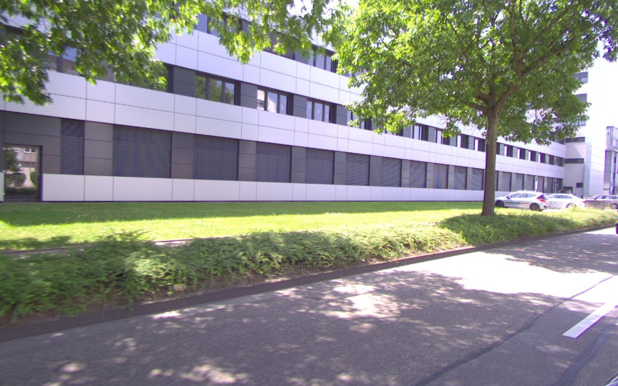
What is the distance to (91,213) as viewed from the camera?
1284cm

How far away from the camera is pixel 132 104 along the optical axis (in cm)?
1776

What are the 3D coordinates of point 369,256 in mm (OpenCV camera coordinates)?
(1193, 1225, 8103)

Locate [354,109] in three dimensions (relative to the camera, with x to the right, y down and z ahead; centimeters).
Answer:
(178, -318, 1597)

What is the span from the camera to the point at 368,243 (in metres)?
8.18

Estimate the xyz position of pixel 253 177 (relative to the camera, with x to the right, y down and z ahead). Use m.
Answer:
(-3.16, -0.82, 22.76)

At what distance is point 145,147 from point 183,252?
13.9 m

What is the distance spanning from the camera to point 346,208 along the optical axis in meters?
20.3

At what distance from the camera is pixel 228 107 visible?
2128 cm

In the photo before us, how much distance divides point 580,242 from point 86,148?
1878cm

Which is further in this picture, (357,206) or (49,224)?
(357,206)

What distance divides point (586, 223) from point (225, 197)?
17.1m

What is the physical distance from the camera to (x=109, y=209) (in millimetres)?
14163

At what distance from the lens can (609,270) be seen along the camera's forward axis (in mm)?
8392

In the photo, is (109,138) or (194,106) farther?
(194,106)

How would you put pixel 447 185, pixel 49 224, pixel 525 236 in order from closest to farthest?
pixel 49 224 → pixel 525 236 → pixel 447 185

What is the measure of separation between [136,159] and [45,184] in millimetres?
3937

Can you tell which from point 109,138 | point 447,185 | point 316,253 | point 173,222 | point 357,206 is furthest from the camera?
point 447,185

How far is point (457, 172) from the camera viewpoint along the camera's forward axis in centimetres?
4004

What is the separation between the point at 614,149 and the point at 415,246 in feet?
276

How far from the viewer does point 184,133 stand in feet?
64.6

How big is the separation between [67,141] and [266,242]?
13459mm

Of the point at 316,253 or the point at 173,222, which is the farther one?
the point at 173,222
